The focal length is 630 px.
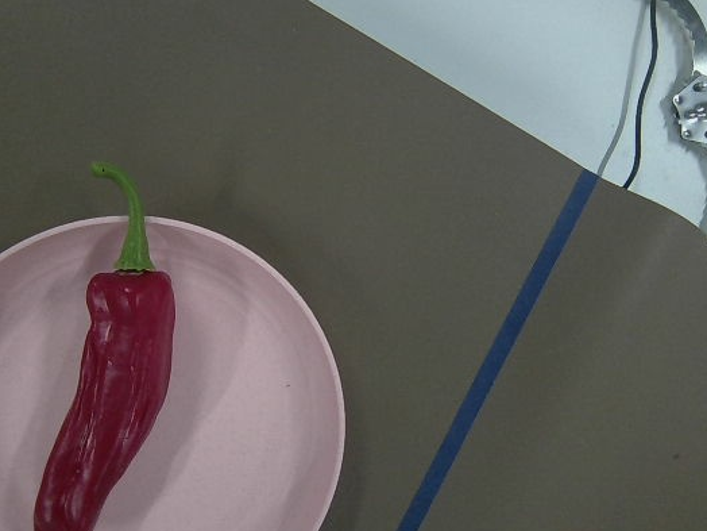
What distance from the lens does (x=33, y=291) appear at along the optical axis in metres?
0.30

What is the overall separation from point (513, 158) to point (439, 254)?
6.7cm

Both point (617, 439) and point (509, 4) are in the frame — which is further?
point (509, 4)

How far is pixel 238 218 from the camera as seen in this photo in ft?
1.06

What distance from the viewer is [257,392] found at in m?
0.32

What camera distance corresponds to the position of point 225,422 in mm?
317

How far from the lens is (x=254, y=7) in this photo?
12.84 inches

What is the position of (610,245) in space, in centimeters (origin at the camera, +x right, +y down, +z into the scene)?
(14.3, -1.1, 35.0)

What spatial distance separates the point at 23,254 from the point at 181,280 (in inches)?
2.84

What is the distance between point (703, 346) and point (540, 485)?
0.12 meters

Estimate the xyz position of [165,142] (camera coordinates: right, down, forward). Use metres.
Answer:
(-0.096, -0.063, 0.319)

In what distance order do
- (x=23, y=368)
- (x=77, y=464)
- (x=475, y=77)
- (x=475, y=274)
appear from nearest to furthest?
1. (x=77, y=464)
2. (x=23, y=368)
3. (x=475, y=274)
4. (x=475, y=77)

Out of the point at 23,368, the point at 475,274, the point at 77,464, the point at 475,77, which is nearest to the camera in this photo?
the point at 77,464

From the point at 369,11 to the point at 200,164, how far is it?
187 mm

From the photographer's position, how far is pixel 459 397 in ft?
1.11

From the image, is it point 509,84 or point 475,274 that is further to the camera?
point 509,84

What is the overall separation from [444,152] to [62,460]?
0.787 feet

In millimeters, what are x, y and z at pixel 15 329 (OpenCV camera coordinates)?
(-163, 31, 300)

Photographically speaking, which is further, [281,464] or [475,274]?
[475,274]

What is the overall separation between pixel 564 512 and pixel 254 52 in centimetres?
29.8

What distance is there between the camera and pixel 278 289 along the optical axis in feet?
0.99

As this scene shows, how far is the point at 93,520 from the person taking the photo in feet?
0.93

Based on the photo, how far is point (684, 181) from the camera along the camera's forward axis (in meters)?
0.47
